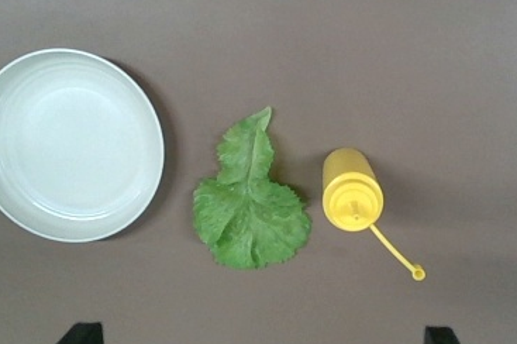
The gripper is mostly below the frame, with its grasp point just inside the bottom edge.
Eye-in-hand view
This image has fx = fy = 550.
Prompt: At what distance from the camera does the ruffled green lettuce leaf appear (cm)?
Response: 56.1 centimetres

Prompt: Lateral shift needed to align the end effector with the yellow squeeze bottle (cm)?
Response: 4.9 centimetres to the right

Prompt: am I lined up on the ruffled green lettuce leaf to within 5 centimetres
Response: no

